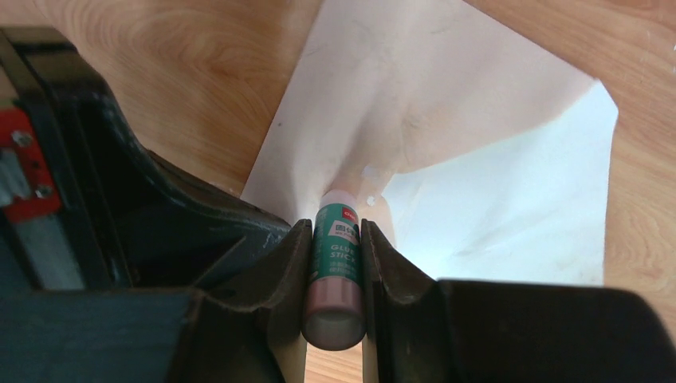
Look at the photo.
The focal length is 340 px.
Q1. quick check: the surface at column 544, row 222 or the surface at column 53, row 84 closer to cam?
A1. The surface at column 53, row 84.

Q2. how about the surface at column 502, row 177, is it farther than 0.39 m from the camera
A2. No.

Q3. If you stretched a string from the surface at column 414, row 238 straight to the surface at column 502, row 177, how long would it be?
A3. 0.051 m.

Q4. Depth of the surface at column 261, row 166 minus depth of the surface at column 304, row 297?
A4. 0.058 m.

